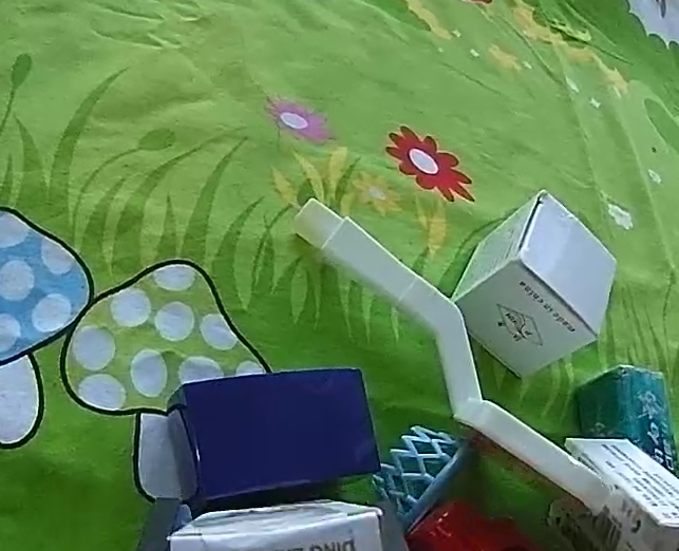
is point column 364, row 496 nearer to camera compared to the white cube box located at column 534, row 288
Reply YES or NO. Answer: YES
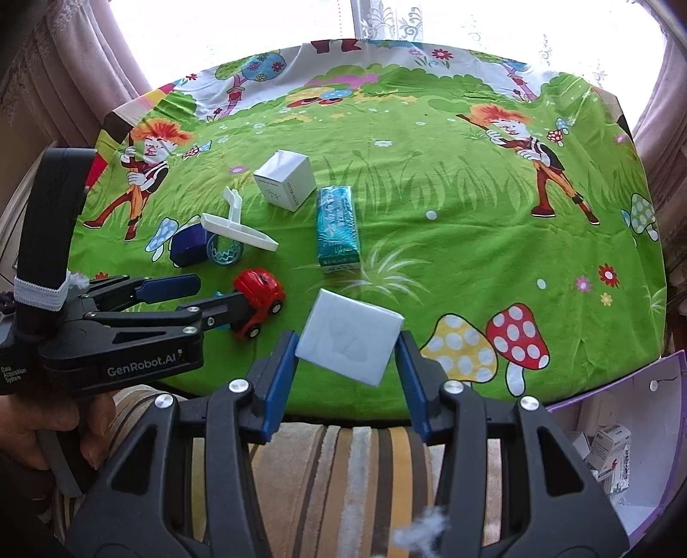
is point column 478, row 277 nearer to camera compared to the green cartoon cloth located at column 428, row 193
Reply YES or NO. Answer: YES
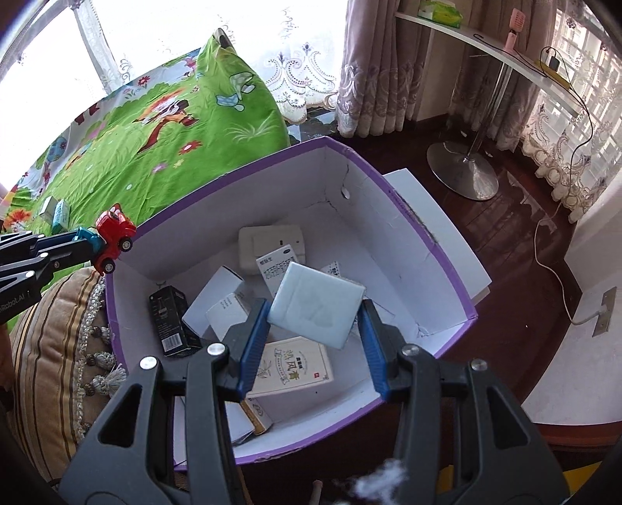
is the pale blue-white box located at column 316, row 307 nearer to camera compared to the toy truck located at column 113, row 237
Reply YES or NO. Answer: YES
